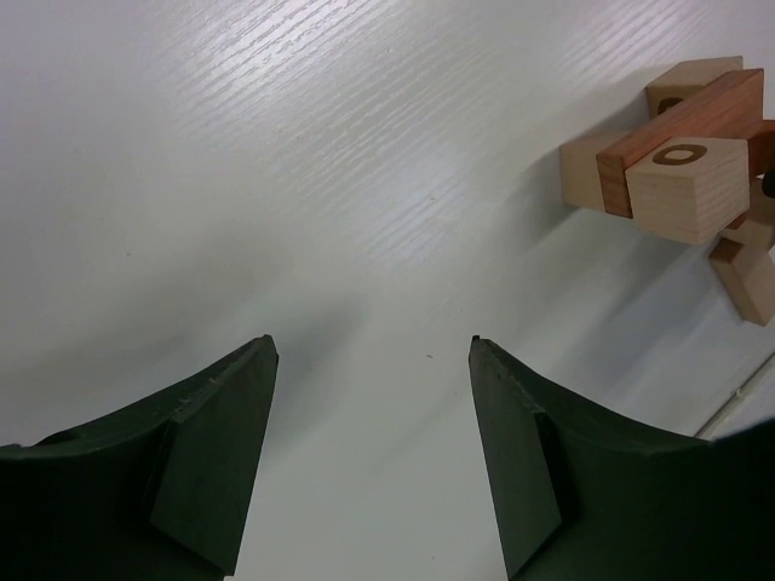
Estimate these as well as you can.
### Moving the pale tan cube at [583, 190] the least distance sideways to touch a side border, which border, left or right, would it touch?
right

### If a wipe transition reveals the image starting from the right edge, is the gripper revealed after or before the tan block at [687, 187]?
after

